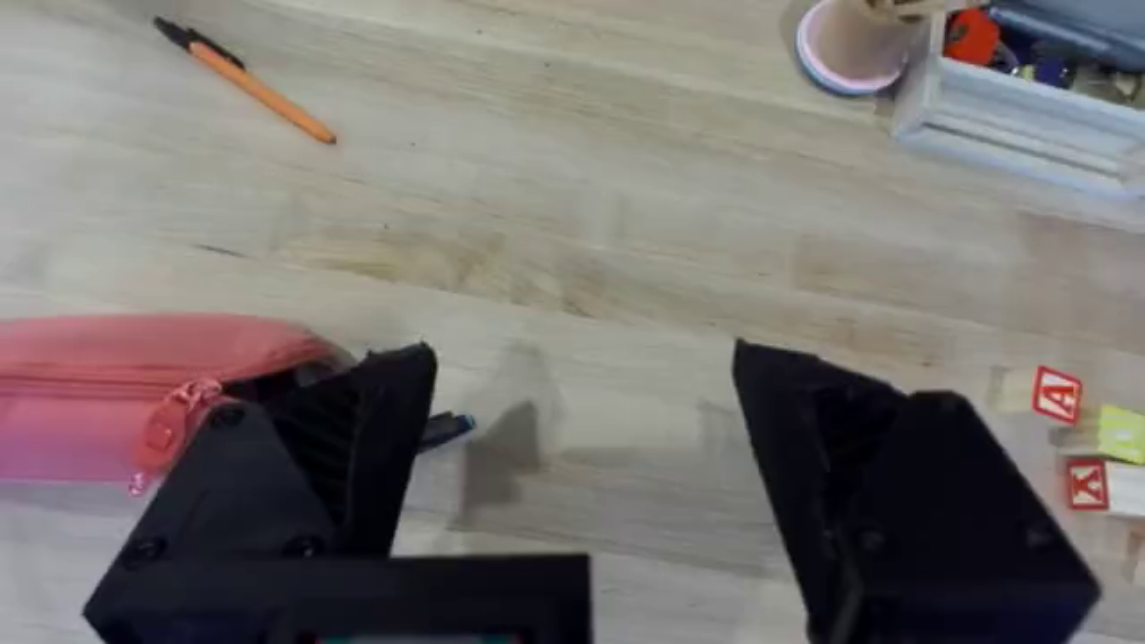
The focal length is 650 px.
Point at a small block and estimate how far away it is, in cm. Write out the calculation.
Location: (1056, 392)
Edge pixels: (1033, 387), (1079, 402)
Apparent size = sqrt((1079 - 1033)^2 + (402 - 387)^2) = 48 px
Actual size: about 2.8 cm
Distance from the camera = focal length * actual size / apparent size = 650 * 2.8 / 48 = 37.9 cm
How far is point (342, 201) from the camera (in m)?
0.42
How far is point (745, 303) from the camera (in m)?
0.43
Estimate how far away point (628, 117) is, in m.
0.45
